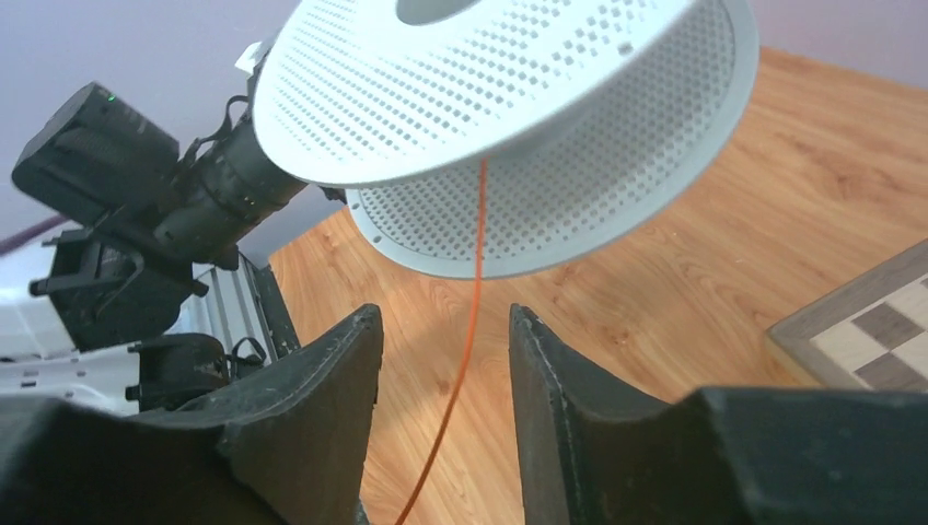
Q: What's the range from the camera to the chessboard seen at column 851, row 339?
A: Maybe 343 millimetres.
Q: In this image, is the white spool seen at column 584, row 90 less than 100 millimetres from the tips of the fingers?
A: Yep
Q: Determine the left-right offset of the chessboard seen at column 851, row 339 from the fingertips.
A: 296 millimetres to the right, approximately.
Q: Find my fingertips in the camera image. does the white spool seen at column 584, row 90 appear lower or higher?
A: The white spool seen at column 584, row 90 is higher in the camera image.
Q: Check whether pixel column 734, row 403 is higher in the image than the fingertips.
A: Nope.
